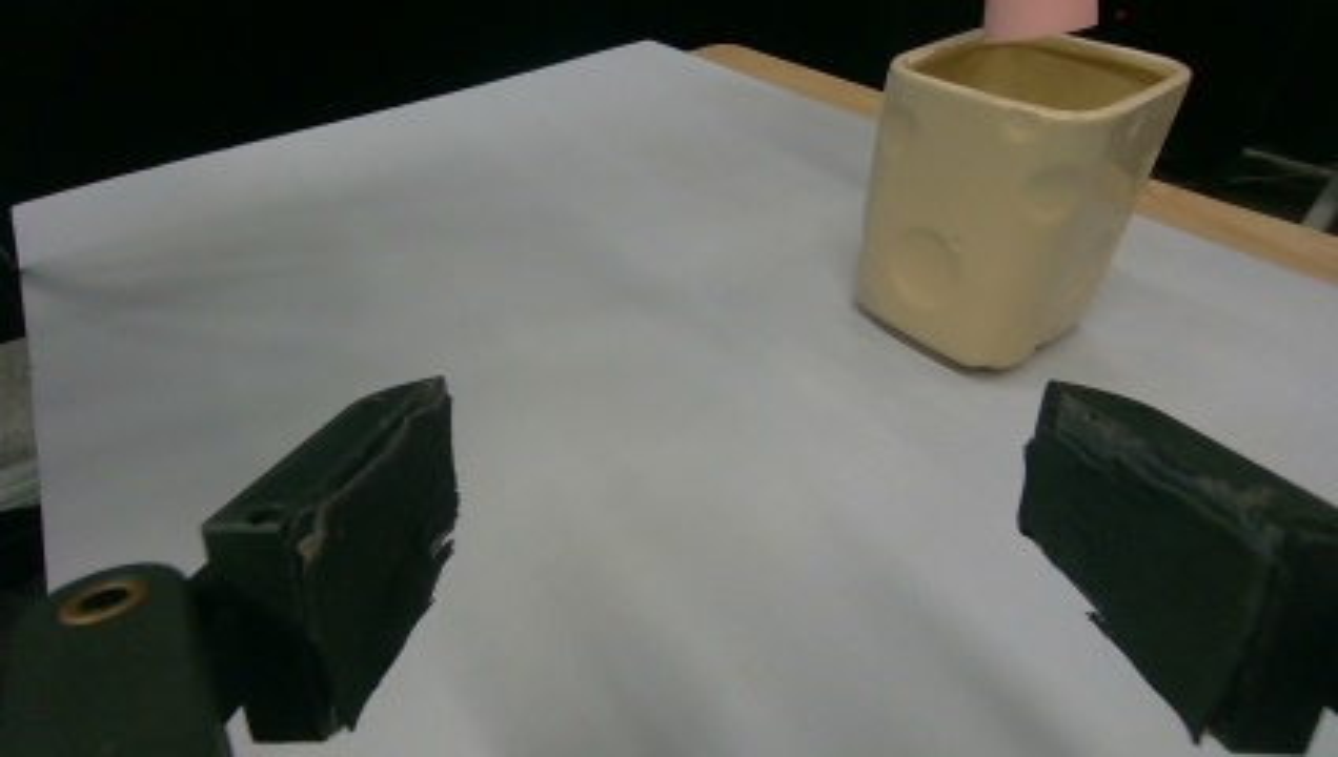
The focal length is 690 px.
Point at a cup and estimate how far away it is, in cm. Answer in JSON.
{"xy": [1024, 124], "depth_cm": 21.4}
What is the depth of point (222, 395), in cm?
29.1
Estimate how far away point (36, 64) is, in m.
0.581
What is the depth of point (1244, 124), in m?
1.408
